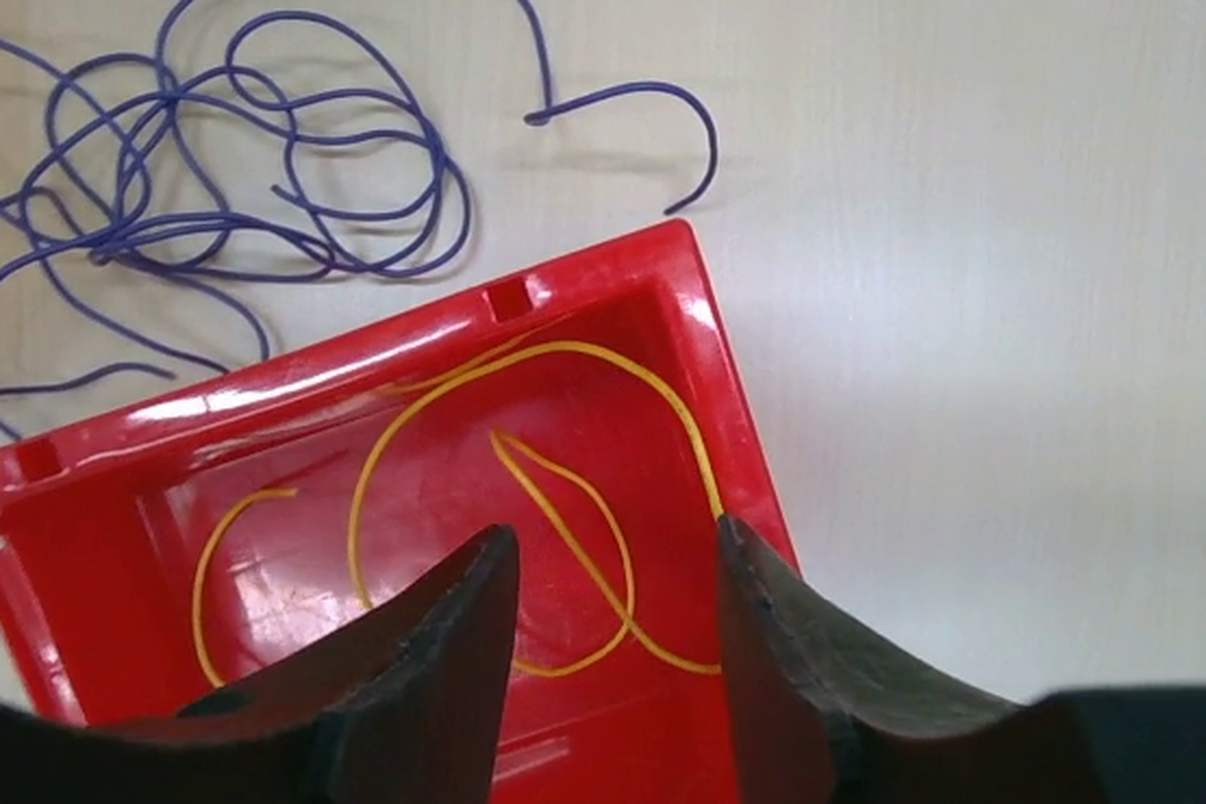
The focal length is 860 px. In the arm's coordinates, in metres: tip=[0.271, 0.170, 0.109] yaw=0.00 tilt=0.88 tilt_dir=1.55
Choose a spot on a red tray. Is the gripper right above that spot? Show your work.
Red tray: at (48, 535)
Where the gripper would land: (617, 504)
Error right in the picture ≈ -0.126 m
Error up in the picture ≈ -0.002 m
Picture right, in the arm's axes = (cos(yaw), sin(yaw)) = (cos(0.00), sin(0.00)) = (1.000, 0.000)
Picture up, in the arm's axes = (-sin(yaw), cos(yaw)) = (0.000, 1.000)
Move = error right * picture right + error up * picture up = -0.126 * (1.000, 0.000) + (-0.002) * (0.000, 1.000) = (-0.126, -0.002) m
New position = tip + move = (0.271, 0.170) + (-0.126, -0.002) = (0.145, 0.168) m
Distance to move = sqrt((-0.126)^2 + (-0.002)^2) = 0.126 m
Lined up (within 0.02 m)? 0.126 >= 0.02, so no
